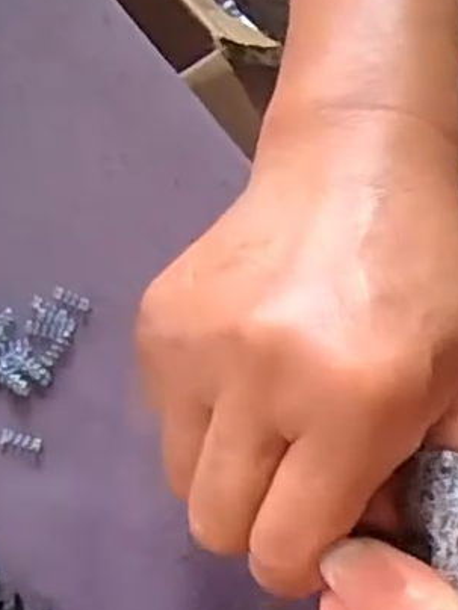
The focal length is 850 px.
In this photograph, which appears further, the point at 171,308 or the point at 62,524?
the point at 62,524

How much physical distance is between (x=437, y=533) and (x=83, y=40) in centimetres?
22.1

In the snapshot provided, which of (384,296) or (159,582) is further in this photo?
(159,582)

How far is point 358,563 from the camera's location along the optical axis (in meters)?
0.192

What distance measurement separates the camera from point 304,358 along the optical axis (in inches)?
7.23

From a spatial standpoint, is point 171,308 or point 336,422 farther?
point 171,308

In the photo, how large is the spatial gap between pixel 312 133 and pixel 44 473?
5.24 inches

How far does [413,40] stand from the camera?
0.779 ft

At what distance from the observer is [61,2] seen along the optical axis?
0.330 m

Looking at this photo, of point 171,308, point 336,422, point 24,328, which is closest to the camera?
point 336,422

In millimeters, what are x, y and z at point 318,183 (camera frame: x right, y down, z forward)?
(23, -31, 220)

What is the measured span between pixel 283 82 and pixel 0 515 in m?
0.157

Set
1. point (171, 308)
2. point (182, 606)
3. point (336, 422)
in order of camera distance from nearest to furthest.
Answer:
point (336, 422)
point (171, 308)
point (182, 606)

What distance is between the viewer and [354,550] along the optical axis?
193 mm

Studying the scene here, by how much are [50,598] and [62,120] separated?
16.4cm

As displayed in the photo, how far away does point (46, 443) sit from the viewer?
272mm

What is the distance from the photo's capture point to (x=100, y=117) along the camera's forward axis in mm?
310

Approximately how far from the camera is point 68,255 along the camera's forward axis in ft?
0.955

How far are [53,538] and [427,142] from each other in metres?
0.159

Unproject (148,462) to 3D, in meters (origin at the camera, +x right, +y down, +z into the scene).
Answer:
(-0.025, 0.049, 0.269)

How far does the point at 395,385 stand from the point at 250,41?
1.968ft

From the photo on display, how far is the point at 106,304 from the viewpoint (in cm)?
28.8

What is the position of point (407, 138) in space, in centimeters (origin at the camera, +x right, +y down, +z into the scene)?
(4.7, -4.4, 22.5)
